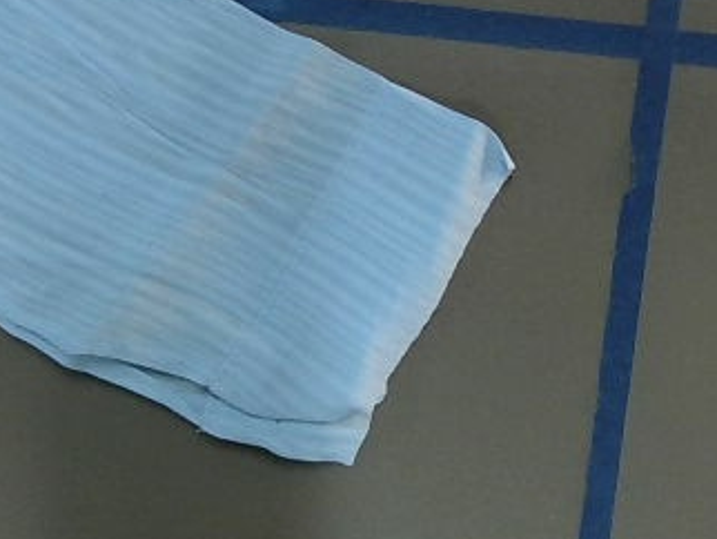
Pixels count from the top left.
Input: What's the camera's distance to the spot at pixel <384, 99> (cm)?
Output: 32.1 cm
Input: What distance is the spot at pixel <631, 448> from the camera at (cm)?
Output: 32.4 cm
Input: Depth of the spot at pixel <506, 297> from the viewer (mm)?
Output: 325 mm
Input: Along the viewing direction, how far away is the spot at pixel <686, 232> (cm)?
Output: 32.0 cm
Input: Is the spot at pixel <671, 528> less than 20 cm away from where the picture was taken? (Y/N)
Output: N
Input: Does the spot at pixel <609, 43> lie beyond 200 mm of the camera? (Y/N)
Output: Y
